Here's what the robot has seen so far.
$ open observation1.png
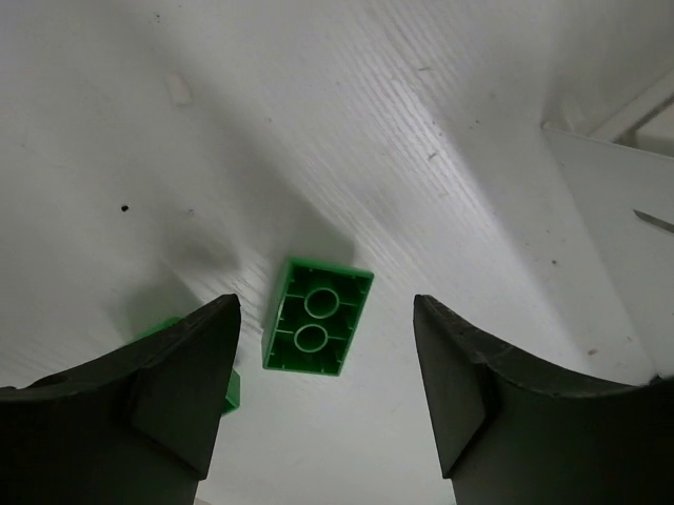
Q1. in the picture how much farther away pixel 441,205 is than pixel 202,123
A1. Around 3.1 centimetres, I think.

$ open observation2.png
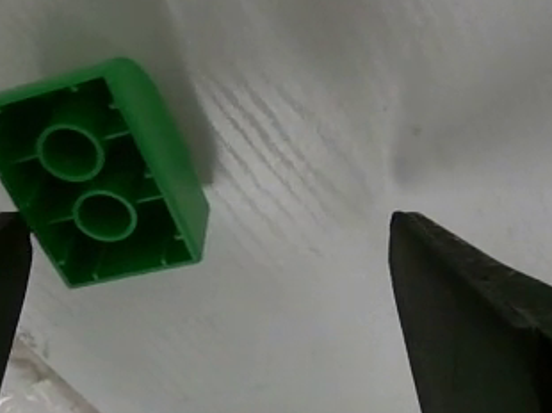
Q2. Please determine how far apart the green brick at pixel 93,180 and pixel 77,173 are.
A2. My estimate is 0.4 centimetres.

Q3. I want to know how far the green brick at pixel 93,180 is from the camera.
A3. I'd say 13.9 centimetres.

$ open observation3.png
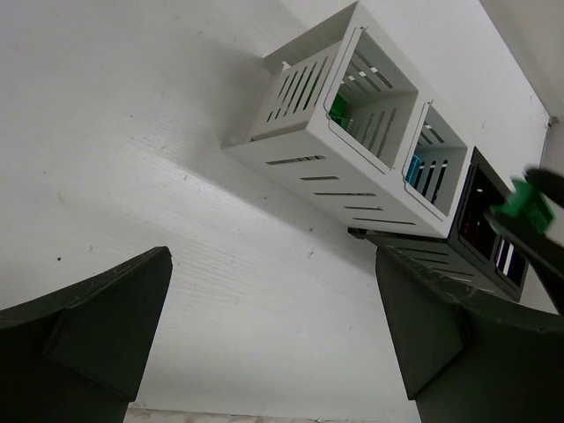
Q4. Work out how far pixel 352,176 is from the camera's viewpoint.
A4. It's roughly 26.4 centimetres from the lens.

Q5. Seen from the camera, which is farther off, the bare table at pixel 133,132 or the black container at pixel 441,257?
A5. Looks like the black container.

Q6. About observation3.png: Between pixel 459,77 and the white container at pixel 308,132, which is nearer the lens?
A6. The white container at pixel 308,132 is closer to the camera.

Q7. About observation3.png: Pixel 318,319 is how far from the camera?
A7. It's roughly 40.5 centimetres from the lens.

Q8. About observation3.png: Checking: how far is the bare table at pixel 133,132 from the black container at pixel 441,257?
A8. That's roughly 32.3 centimetres.

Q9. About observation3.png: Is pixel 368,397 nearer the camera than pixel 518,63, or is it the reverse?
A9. It's pixel 368,397.

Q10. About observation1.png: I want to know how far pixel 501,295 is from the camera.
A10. I'd estimate 19.6 centimetres.

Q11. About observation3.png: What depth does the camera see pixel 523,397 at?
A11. About 6.1 centimetres.

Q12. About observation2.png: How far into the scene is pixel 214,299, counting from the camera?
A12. Depth: 18.5 centimetres.

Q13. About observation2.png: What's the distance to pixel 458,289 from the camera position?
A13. Its depth is about 10.8 centimetres.

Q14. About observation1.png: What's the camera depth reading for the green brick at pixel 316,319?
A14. Maybe 15.8 centimetres.

